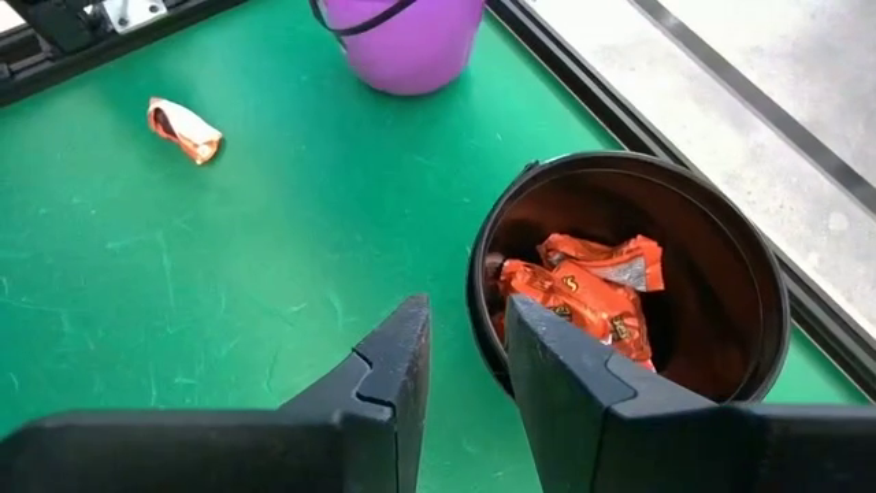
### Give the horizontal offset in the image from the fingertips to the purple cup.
3.2 cm left

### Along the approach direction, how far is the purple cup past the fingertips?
About 25.0 cm

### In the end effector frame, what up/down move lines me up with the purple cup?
8.1 cm up

